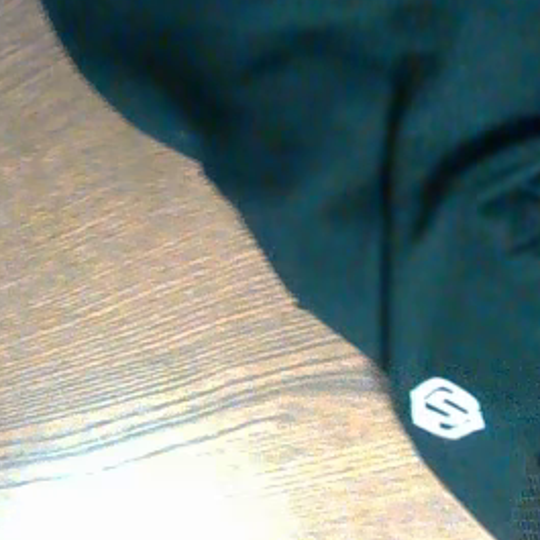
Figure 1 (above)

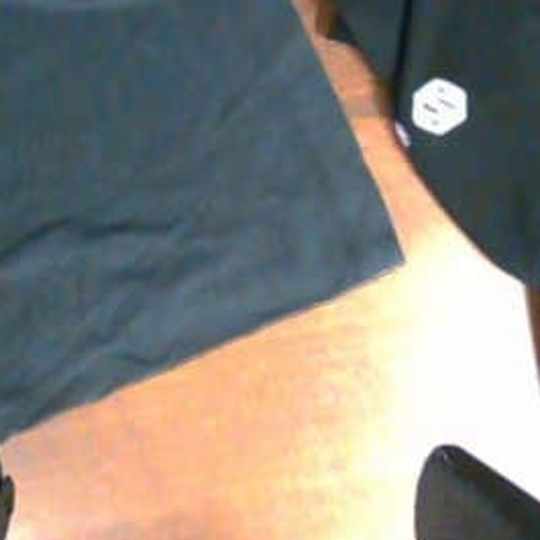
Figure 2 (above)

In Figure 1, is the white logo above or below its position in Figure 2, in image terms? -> below
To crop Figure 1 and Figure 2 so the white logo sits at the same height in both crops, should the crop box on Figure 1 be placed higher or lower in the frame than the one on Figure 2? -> lower
